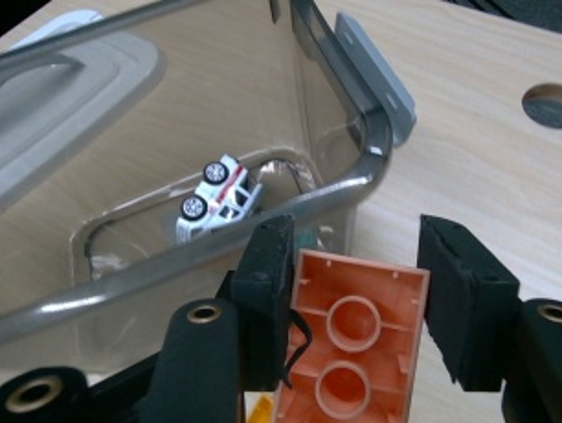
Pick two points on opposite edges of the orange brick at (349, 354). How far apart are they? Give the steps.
True size ≈ 2.5 cm
Endpoints: (307, 348), (416, 365)
Apparent size = √((416 - 307)² + (365 - 348)²) = 110 px
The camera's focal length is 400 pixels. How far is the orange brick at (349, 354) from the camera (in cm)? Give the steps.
Distance = focal length · true size / apparent size = 400 · 2.5 / 110 = 9.1 cm
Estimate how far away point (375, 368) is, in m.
0.091
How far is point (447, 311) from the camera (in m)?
0.085
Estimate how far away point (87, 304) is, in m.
0.139
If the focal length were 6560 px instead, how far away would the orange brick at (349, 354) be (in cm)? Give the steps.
Distance = focal length · true size / apparent size = 6560 · 2.5 / 110 = 149.1 cm
